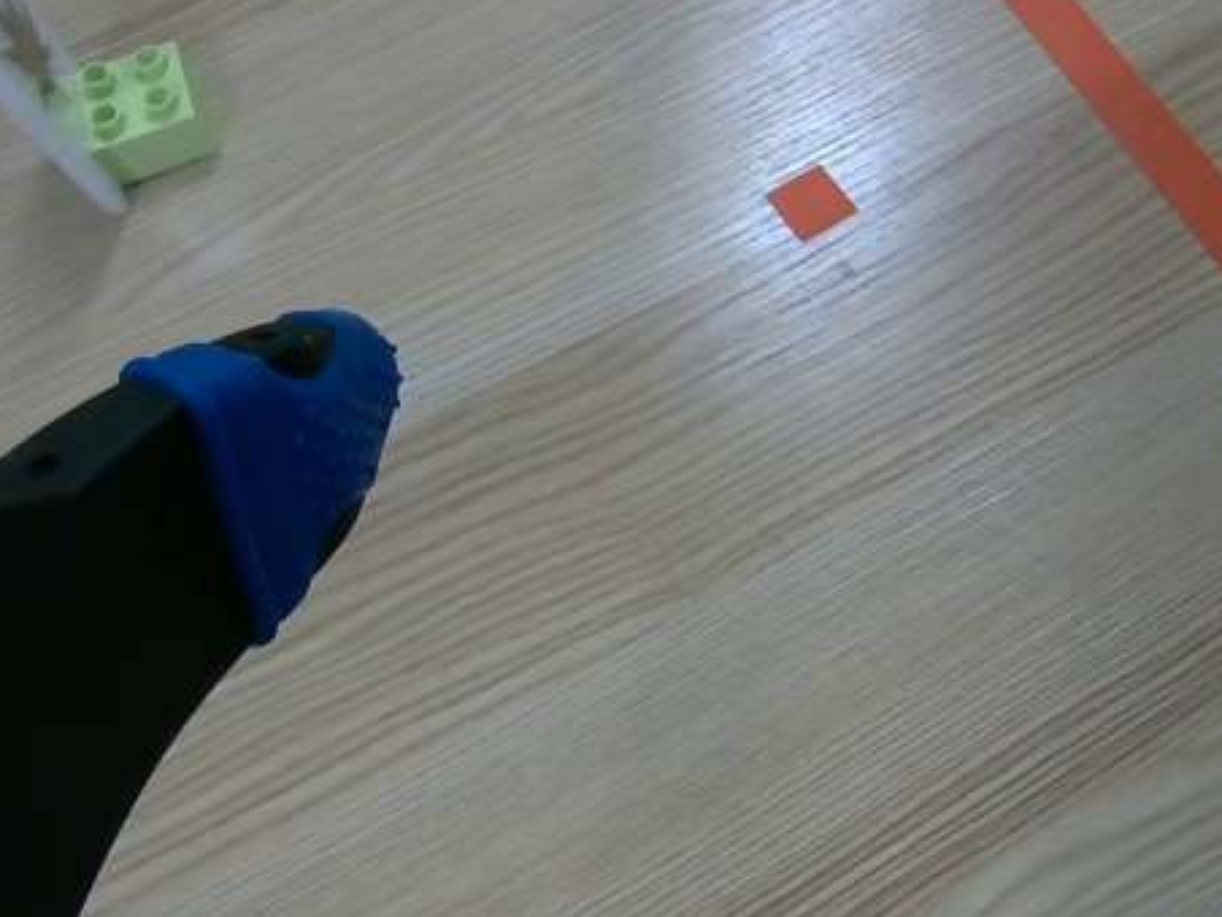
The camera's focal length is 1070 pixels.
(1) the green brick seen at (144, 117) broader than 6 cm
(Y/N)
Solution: N.
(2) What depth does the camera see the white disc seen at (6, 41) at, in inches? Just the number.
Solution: 11.4
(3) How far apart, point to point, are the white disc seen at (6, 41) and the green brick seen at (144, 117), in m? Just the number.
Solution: 0.042
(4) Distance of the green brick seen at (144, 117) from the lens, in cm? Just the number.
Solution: 32.2
